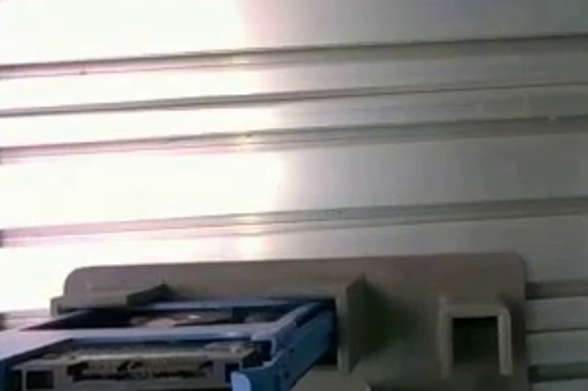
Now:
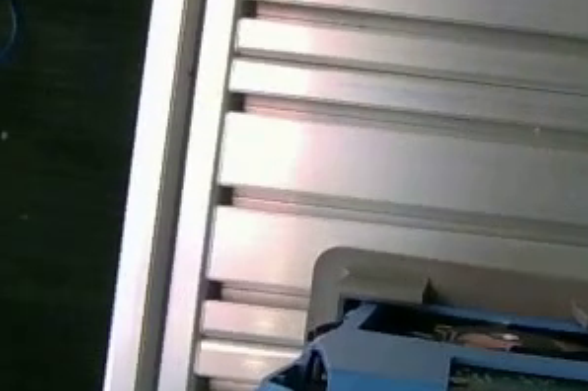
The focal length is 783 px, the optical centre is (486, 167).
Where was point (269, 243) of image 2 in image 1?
[27, 274]
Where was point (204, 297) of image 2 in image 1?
out of view
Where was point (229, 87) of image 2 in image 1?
out of view
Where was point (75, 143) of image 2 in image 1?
out of view
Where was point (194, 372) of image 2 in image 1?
out of view
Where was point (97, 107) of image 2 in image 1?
hidden
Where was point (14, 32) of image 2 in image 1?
out of view
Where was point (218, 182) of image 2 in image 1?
out of view
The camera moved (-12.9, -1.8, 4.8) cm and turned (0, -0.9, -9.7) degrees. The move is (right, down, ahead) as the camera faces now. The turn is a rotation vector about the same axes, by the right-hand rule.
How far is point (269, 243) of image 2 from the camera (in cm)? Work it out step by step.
In image 1: (27, 274)
Lens distortion: small
Without the rotation = (27, 274) rotated by (0, 0.9, 9.7) degrees = (32, 196)
Parallax in x = 32 - 269 = -237 px
Pixels from centre = 32 - 486 = -454 px
Depth = (focal length * move right - pixels from centre * move ahead) / parallax = (783 * (-12.9) - (-454) * 4.8) / (-237) = (-10100.7 - (-2179.2)) / (-237) = -7921.5 / (-237) = 33.4 cm
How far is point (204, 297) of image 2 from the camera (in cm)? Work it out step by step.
In image 1: out of view, so can't triangulate
Estimated depth ≈ 32.9 cm
